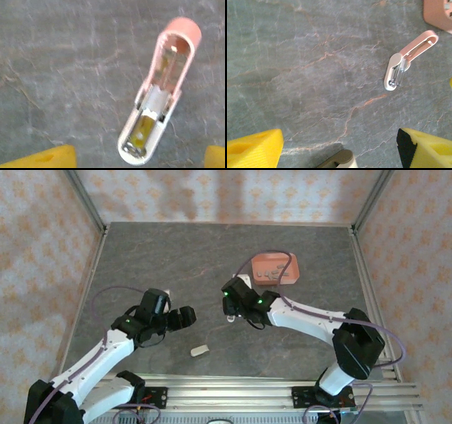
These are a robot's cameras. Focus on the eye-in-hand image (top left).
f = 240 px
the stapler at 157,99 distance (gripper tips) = 8.2 centimetres
